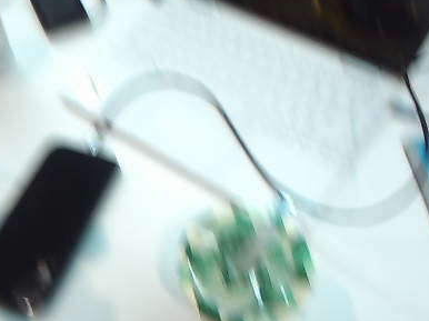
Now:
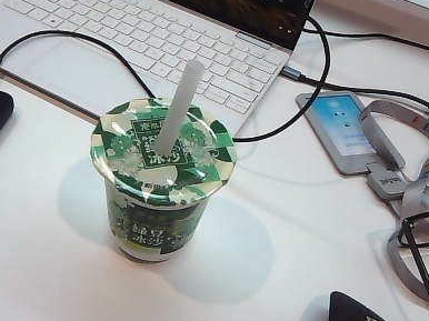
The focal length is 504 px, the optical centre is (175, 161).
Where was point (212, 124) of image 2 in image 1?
[293, 247]
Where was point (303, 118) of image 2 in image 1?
[409, 168]
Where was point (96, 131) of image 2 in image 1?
[184, 253]
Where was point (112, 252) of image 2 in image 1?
out of view
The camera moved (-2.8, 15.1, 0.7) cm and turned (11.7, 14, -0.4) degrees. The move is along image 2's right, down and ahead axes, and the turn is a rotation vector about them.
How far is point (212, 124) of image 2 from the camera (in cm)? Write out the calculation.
Same point in image 1: (293, 247)
Lens distortion: small
Without the rotation = (293, 247) rotated by (-11.7, -14, 0.4) degrees = (169, 355)
Disparity in y = 355 - 124 = 231 px
Pixels from centre = 355 - 161 = 194 px
Depth = (focal length · move down - pixels from centre · move ahead) / disparity = (504 · 15.1 - 194 · 0.7) / 231 = (7610.4 - 135.8) / 231 = 7474.6 / 231 = 32.4 cm
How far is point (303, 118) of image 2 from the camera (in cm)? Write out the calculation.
Same point in image 1: (409, 168)
Lens distortion: small
Without the rotation = (409, 168) rotated by (-11.7, -14, 0.4) degrees = (275, 270)
Disparity in y = 270 - 118 = 152 px
Pixels from centre = 270 - 161 = 109 px
Depth = (focal length · move down - pixels from centre · move ahead) / disparity = (504 · 15.1 - 109 · 0.7) / 152 = (7610.4 - 76.3) / 152 = 7534.1 / 152 = 49.6 cm
